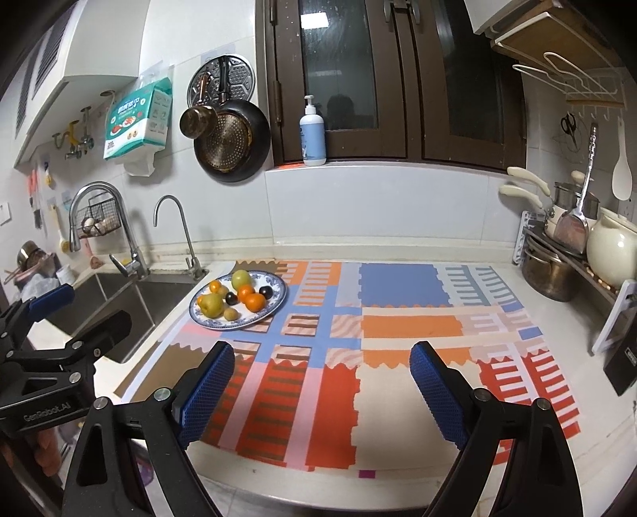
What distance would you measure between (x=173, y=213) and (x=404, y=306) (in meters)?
0.720

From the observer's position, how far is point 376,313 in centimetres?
44.2

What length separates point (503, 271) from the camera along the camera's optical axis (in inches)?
21.02

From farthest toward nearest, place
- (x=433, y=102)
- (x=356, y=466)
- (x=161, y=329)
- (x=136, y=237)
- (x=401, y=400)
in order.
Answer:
(x=136, y=237) → (x=433, y=102) → (x=161, y=329) → (x=401, y=400) → (x=356, y=466)

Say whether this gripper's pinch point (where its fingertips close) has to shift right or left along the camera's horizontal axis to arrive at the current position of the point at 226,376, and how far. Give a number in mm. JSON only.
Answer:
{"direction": "left", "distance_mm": 44}

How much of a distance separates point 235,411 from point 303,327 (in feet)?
0.623

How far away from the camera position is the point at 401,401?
0.275m

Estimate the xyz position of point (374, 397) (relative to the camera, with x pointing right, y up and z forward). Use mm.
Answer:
(67, -162, 286)

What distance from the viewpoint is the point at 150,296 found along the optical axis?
57.2 centimetres

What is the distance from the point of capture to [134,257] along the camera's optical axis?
2.111 feet

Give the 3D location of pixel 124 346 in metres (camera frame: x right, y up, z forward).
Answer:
(-0.417, -0.154, 0.372)

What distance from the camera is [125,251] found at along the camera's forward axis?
30.47 inches

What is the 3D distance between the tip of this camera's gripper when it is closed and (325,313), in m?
0.324

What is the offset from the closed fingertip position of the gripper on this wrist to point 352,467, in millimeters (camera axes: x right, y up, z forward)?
(31, -174, 74)

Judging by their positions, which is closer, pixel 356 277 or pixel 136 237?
pixel 356 277

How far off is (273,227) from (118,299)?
1.790 ft

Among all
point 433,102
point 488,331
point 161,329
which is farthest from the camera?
point 433,102

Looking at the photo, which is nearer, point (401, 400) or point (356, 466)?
point (356, 466)

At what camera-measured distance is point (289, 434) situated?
245mm

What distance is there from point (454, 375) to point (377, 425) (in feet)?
0.730

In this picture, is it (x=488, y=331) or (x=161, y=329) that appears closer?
(x=488, y=331)

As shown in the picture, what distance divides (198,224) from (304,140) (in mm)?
403

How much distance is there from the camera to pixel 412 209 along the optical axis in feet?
1.875

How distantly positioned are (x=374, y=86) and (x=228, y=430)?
2.522 feet

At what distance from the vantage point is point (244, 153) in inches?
20.33

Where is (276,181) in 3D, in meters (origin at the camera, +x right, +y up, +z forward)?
(-0.118, 0.233, 0.585)

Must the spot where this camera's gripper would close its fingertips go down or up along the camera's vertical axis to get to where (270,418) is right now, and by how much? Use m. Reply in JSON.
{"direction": "down", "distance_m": 0.146}
